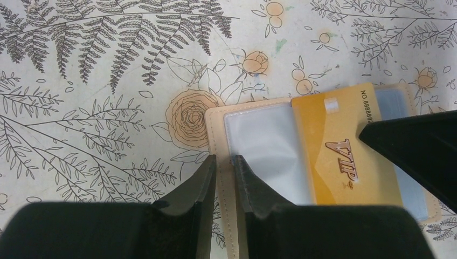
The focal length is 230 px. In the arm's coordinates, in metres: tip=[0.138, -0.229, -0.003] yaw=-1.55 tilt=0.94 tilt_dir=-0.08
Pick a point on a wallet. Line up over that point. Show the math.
Wallet: pixel (253, 129)
Spot straight below the gripper: (225, 160)
Gap right in the picture ≈ 0.018 m
Gap up in the picture ≈ 0.021 m
Picture right, in the arm's axes = (cos(yaw), sin(yaw)) = (cos(-1.55), sin(-1.55)) = (0.021, -1.000)
Picture up, in the arm's axes = (-sin(yaw), cos(yaw)) = (1.000, 0.021)
Move = gap right * picture right + gap up * picture up = 0.018 * (0.021, -1.000) + 0.021 * (1.000, 0.021) = (0.021, -0.018) m
Goal = tip + move = (0.138, -0.229) + (0.021, -0.018) = (0.159, -0.247) m
Length of the move = sqrt(0.021^2 + (-0.018)^2) = 0.028 m
Lined up to begin with (within 0.02 m)? 0.028 >= 0.02, so no
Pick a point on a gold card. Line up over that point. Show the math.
Gold card: pixel (353, 176)
Spot straight below the gripper: (225, 160)
Gap right in the picture ≈ 0.084 m
Gap up in the picture ≈ -0.011 m
Picture right, in the arm's axes = (cos(yaw), sin(yaw)) = (cos(-1.55), sin(-1.55)) = (0.021, -1.000)
Picture up, in the arm's axes = (-sin(yaw), cos(yaw)) = (1.000, 0.021)
Move = gap right * picture right + gap up * picture up = 0.084 * (0.021, -1.000) + (-0.011) * (1.000, 0.021) = (-0.009, -0.084) m
Goal = tip + move = (0.138, -0.229) + (-0.009, -0.084) = (0.129, -0.313) m
Length of the move = sqrt((-0.009)^2 + (-0.084)^2) = 0.084 m
Lined up to begin with (within 0.02 m)? 0.084 >= 0.02, so no
